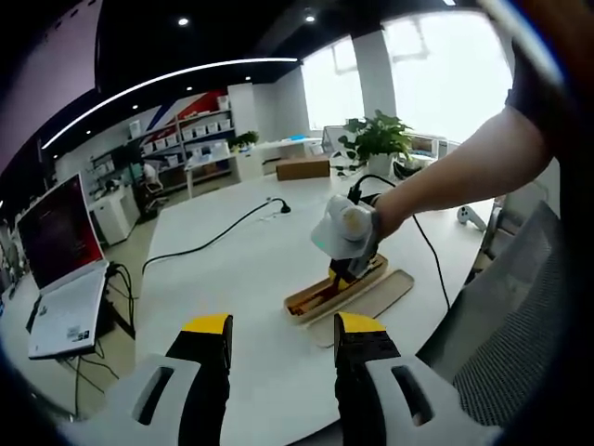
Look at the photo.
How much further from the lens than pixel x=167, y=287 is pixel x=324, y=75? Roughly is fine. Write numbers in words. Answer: two thousand nine hundred forty-eight millimetres
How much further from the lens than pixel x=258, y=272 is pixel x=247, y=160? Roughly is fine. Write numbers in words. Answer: two thousand four hundred ninety-seven millimetres
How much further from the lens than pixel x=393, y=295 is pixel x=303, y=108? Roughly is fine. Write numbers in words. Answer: four thousand one hundred forty-six millimetres
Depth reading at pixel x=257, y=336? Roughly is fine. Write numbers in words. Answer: two hundred ninety-seven millimetres
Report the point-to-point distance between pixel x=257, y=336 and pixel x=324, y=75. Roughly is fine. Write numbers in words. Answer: four thousand seven hundred seven millimetres
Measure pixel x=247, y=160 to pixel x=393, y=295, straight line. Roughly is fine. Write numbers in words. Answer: two thousand nine hundred ninety-one millimetres
